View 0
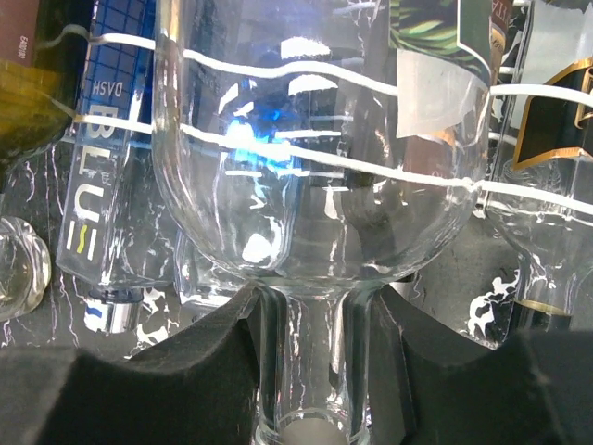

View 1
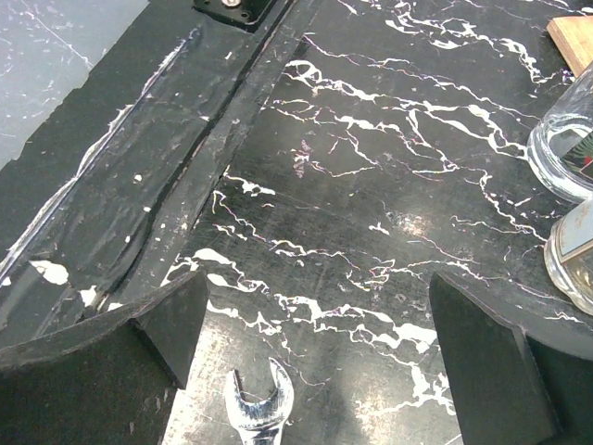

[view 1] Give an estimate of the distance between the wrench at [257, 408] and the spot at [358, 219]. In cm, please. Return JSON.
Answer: {"estimate_cm": 15.2}
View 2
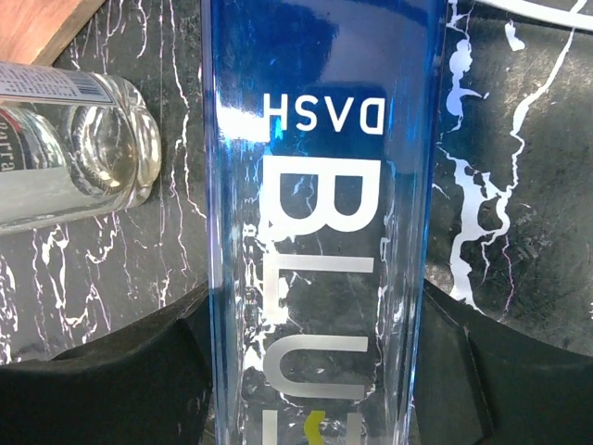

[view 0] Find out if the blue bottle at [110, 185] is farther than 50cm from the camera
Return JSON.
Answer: {"estimate": false}
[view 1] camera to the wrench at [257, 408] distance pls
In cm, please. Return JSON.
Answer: {"estimate_cm": 24.8}
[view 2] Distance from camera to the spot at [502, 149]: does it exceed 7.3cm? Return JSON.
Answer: {"estimate": true}
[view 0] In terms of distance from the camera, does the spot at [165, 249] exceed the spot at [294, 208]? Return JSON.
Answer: {"estimate": true}
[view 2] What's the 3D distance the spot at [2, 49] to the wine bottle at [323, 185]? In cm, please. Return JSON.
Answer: {"estimate_cm": 33.6}
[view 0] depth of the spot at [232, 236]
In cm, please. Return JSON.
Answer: {"estimate_cm": 10.1}
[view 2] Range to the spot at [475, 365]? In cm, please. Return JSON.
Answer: {"estimate_cm": 7.4}
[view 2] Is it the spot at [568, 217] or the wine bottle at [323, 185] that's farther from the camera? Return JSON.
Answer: {"estimate": "spot at [568, 217]"}
